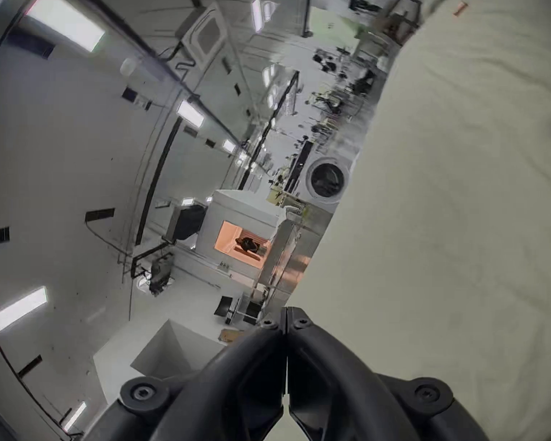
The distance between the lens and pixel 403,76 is 0.6 m.
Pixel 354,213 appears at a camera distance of 0.7 m.
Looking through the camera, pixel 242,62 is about 6.8 m away.
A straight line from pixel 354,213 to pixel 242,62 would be 9.1 m long.
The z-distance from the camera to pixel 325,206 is 2.0 m.
